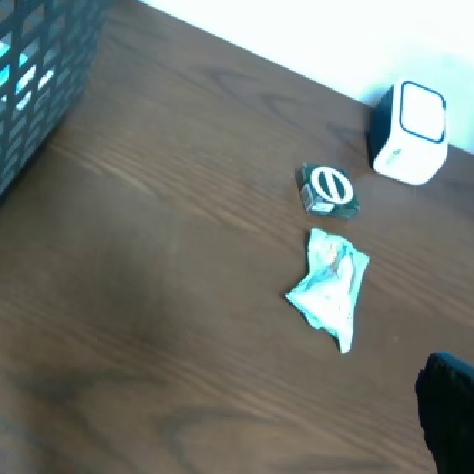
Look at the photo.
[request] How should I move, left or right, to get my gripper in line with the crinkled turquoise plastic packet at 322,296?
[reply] right
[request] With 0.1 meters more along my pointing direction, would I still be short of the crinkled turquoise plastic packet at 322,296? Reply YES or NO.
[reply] YES
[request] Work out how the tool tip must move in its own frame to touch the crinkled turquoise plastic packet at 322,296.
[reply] 0.125 meters to the right, 0.190 meters down, 0.295 meters forward
